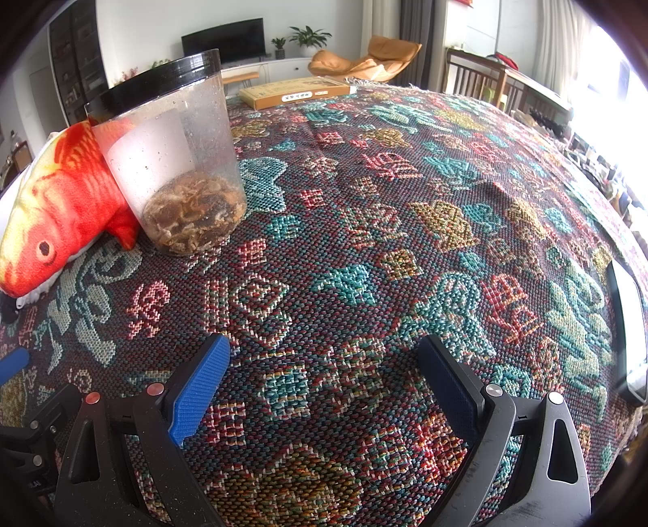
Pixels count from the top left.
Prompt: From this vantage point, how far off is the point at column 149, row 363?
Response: 109 millimeters

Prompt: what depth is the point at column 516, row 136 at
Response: 332 millimeters

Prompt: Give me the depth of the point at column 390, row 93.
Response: 413 millimeters

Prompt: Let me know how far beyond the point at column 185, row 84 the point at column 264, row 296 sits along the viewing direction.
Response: 52 millimeters

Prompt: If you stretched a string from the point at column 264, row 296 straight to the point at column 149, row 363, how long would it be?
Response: 79 millimeters

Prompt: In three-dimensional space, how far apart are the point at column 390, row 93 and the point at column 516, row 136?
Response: 279 millimeters

